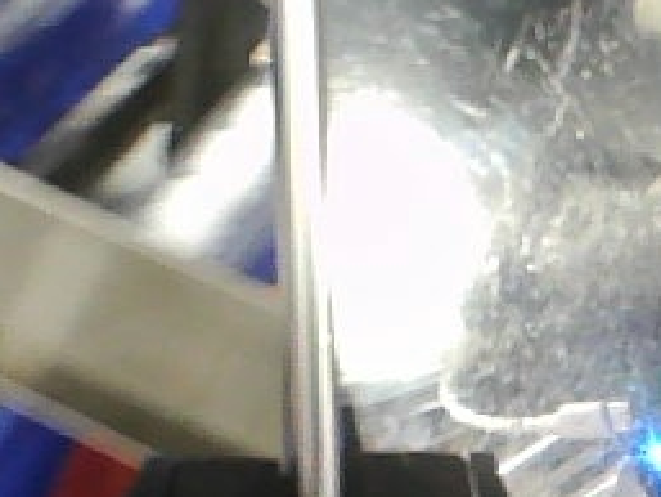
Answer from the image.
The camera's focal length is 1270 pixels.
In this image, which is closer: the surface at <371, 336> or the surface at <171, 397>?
The surface at <371, 336>
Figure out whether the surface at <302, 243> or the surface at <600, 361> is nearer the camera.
The surface at <302, 243>
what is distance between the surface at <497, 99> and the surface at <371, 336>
44 mm
